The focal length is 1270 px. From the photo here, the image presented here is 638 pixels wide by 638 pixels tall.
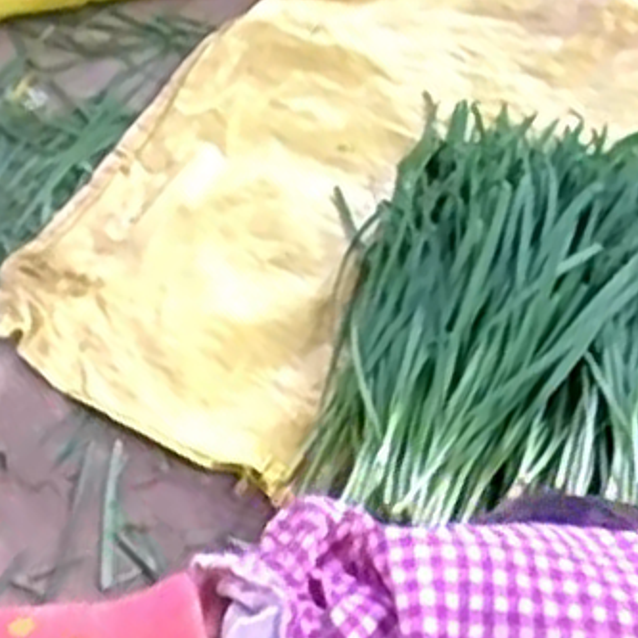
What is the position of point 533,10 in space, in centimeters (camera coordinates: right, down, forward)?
(19.3, -27.7, 112.0)

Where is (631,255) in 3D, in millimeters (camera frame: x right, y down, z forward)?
(211, -42, 854)

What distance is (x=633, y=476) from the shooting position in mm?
718

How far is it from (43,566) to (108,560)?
0.041 m

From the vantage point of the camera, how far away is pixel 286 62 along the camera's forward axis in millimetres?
1103

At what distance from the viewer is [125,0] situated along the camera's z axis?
1.214 m

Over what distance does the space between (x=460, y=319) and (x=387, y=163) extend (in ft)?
0.732

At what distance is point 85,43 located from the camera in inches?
46.36

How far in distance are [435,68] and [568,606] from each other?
0.825 metres

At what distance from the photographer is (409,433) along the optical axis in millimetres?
792

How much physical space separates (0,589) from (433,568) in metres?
0.587

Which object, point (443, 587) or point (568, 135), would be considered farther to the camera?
point (568, 135)

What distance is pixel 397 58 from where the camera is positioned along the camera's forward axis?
109.6 centimetres

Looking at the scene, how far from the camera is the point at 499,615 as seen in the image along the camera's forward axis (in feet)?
0.990

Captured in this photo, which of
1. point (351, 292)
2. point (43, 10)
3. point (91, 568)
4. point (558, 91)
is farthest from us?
point (43, 10)

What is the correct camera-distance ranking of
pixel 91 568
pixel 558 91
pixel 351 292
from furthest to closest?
pixel 558 91, pixel 351 292, pixel 91 568

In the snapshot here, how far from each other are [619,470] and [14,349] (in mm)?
457

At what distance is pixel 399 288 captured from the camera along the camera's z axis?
879 mm

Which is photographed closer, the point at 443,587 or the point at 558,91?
the point at 443,587

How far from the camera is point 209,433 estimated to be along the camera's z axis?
891mm

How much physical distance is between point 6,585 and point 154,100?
442 millimetres

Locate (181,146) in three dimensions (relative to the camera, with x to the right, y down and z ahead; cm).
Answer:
(-11.5, -14.4, 106.1)

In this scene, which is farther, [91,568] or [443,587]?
[91,568]
